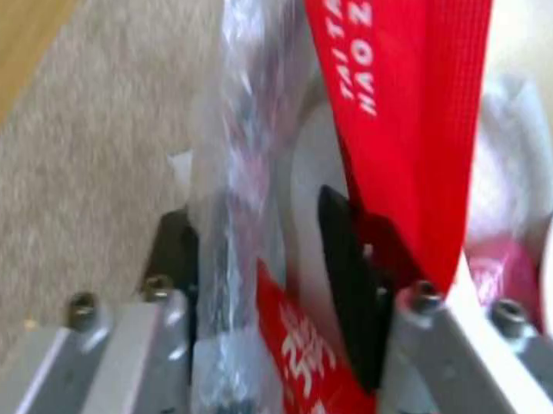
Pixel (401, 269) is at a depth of 9.6 cm.
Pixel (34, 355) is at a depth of 6.6 cm.
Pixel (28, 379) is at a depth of 6.3 cm.
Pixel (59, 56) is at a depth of 36.8 cm.
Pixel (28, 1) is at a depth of 32.2 cm.
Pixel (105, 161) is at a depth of 34.4 cm.
